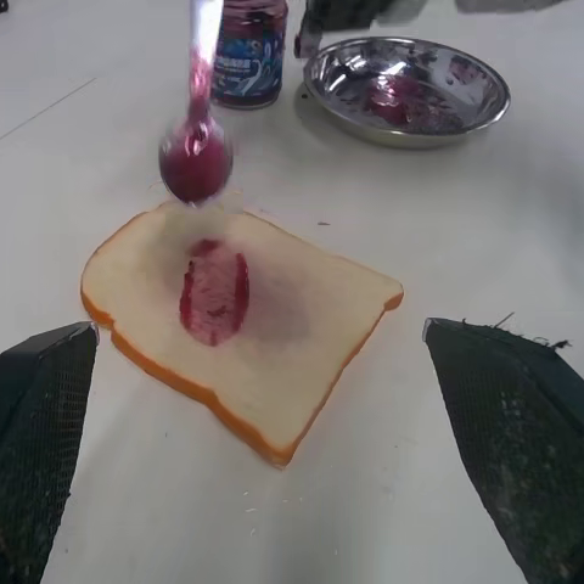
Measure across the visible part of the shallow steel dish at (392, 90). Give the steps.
Actual size ≈ 13.8 cm
Endpoints: (303, 83), (510, 101)
Apparent size = √((510 - 303)² + (101 - 83)²) = 208 px
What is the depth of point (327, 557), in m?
0.16
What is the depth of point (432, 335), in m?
0.10
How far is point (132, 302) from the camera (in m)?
0.22
